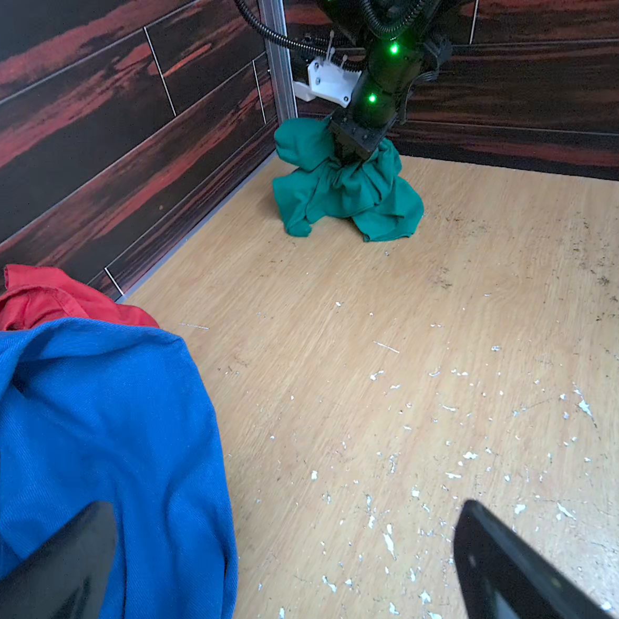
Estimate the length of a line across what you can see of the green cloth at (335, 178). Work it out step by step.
Actual size ≈ 17.5 cm
Opposite edges: (285, 176), (409, 183)
Apparent size = sqrt((409 - 285)^2 + (183 - 176)^2) = 124 px
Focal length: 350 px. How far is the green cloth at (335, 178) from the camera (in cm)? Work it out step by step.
Distance from the camera = focal length * actual size / apparent size = 350 * 17.5 / 124 = 49.4 cm
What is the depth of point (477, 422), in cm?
33.1
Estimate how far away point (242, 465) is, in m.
0.35
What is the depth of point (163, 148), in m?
0.54
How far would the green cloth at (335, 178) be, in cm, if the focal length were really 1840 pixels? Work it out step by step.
Distance from the camera = focal length * actual size / apparent size = 1840 * 17.5 / 124 = 259.7 cm
